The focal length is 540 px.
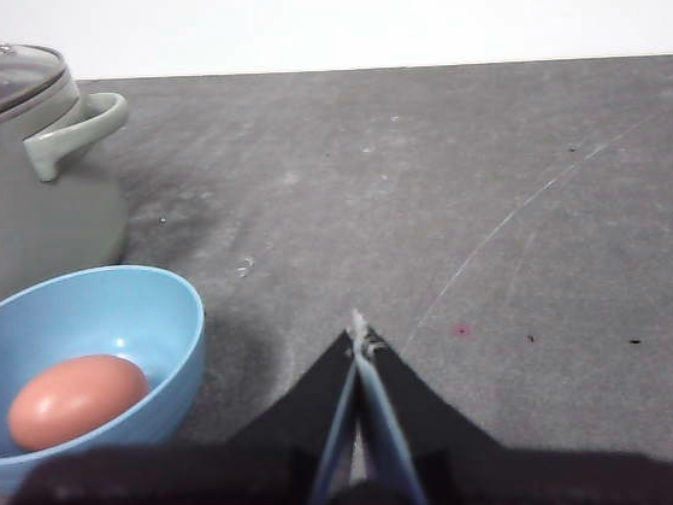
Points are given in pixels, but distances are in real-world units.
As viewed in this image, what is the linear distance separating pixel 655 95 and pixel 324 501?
24.79 inches

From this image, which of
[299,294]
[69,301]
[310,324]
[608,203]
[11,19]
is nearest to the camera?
[69,301]

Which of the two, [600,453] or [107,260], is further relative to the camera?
[107,260]

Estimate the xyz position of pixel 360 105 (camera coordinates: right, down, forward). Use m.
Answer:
(0.029, -0.175, 0.640)

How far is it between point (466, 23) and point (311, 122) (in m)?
0.272

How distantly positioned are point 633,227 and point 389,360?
33.0 cm

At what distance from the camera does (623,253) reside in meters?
0.351

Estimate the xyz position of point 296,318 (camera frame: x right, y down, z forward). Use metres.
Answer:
(-0.024, 0.041, 0.337)

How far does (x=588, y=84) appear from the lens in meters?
0.617

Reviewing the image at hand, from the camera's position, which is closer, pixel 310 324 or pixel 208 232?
pixel 310 324

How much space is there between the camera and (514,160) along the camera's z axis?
480 mm

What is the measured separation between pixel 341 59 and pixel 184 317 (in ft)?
1.910

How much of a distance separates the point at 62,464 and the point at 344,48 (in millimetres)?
769

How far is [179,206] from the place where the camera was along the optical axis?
1.564 ft

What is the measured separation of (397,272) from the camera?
363 mm

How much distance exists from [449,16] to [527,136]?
0.277 metres

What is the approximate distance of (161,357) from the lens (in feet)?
0.980

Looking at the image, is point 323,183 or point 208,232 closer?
point 208,232

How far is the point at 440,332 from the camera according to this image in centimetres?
31.2

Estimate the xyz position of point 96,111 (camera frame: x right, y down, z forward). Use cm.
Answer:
(-14.8, -8.8, 34.3)

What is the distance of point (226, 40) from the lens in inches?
30.93

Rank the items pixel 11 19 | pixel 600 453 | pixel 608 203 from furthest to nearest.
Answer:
pixel 11 19 → pixel 608 203 → pixel 600 453

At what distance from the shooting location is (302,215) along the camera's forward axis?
0.442 meters
